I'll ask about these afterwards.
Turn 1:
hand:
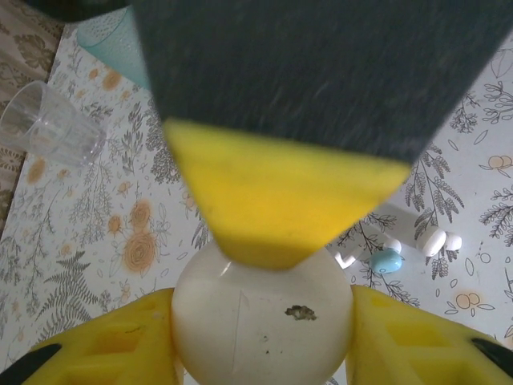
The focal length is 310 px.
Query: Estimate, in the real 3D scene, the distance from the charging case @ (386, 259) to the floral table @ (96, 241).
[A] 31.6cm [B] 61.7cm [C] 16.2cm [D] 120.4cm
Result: [A]
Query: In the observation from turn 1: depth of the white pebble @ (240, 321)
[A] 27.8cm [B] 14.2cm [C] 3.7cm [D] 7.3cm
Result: [D]
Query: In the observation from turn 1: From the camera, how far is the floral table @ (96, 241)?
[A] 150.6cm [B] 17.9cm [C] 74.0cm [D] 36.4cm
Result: [D]
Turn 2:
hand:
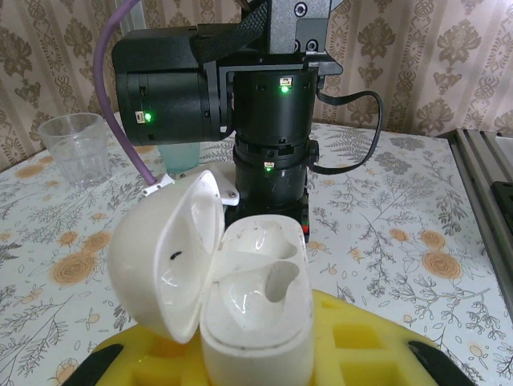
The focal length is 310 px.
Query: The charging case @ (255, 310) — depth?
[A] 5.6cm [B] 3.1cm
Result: [A]
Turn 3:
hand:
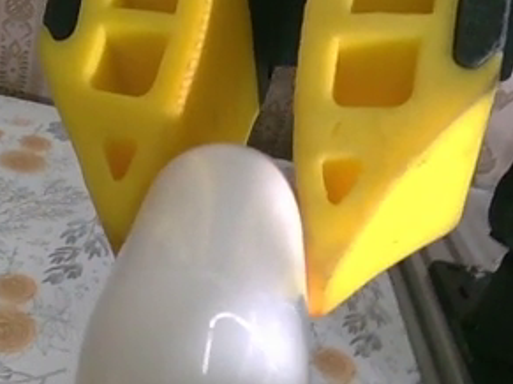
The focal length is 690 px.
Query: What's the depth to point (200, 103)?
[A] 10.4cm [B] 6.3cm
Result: [A]
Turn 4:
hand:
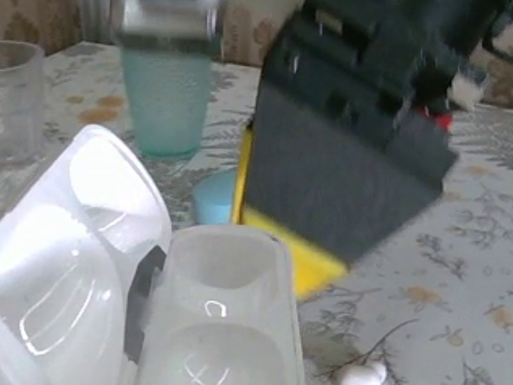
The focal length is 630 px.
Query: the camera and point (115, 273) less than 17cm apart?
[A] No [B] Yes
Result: [B]
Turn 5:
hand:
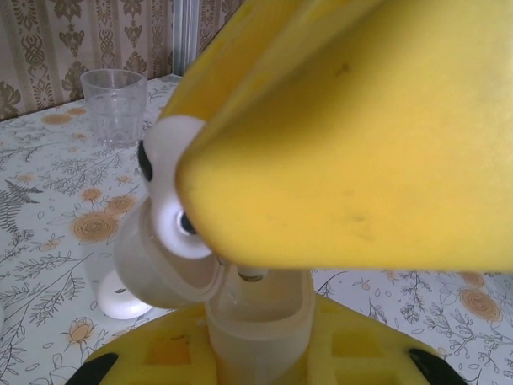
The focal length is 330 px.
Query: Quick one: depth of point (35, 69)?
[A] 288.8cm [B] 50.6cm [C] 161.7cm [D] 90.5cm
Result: [B]
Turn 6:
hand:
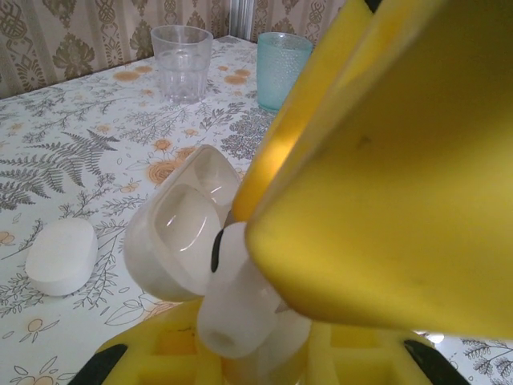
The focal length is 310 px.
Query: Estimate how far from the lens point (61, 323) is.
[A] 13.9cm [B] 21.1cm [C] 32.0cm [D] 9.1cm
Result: [B]
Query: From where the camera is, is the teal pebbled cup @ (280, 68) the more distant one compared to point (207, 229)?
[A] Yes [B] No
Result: [A]
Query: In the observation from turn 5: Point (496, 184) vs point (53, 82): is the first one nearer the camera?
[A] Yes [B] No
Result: [A]
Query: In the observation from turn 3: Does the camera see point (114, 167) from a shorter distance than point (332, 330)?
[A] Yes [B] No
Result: [A]
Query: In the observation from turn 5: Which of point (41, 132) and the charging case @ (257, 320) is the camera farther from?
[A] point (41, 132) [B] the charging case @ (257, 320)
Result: [A]
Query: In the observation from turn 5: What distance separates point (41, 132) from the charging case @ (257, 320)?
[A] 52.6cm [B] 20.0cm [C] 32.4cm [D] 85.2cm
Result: [A]
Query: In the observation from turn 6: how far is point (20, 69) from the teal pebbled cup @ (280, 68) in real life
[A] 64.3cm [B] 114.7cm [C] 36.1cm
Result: [C]
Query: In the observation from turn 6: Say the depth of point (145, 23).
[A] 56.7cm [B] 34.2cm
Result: [A]
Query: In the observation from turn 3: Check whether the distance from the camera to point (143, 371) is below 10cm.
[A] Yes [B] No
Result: [A]
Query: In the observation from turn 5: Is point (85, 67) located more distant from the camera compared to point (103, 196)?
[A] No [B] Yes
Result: [B]
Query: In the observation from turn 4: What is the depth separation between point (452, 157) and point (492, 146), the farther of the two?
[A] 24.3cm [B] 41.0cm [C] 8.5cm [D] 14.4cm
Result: [B]
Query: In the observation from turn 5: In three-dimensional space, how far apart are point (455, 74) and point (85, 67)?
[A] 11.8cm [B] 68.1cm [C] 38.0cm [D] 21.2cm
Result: [B]
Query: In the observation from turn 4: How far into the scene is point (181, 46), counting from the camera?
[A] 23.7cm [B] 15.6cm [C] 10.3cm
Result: [A]
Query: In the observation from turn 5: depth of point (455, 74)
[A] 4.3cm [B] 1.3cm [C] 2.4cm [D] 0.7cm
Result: [C]
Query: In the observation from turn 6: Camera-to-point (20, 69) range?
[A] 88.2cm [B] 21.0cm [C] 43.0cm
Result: [C]
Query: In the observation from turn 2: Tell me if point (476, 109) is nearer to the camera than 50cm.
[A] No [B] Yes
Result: [A]
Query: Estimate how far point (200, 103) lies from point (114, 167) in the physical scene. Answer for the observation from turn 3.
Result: 1.7cm.
